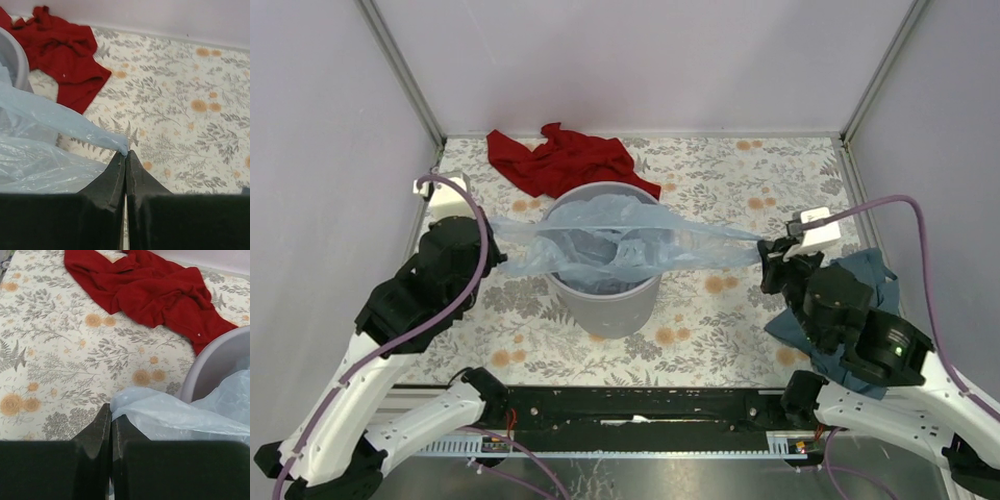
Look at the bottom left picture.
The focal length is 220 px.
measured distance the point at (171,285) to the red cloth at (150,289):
5.3 cm
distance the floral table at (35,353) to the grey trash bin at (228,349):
39.1 cm
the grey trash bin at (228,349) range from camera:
25.1 cm
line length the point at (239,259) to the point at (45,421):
66.4 cm
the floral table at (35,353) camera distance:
48.6 cm
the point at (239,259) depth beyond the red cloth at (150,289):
10.9 cm
